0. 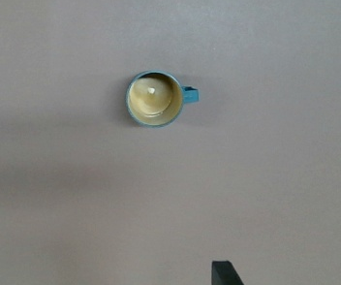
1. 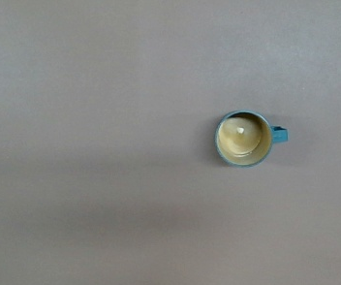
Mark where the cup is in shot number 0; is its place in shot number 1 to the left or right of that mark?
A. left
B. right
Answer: B. right
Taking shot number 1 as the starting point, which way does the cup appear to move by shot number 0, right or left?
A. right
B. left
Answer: B. left
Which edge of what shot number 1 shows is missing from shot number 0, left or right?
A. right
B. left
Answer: B. left
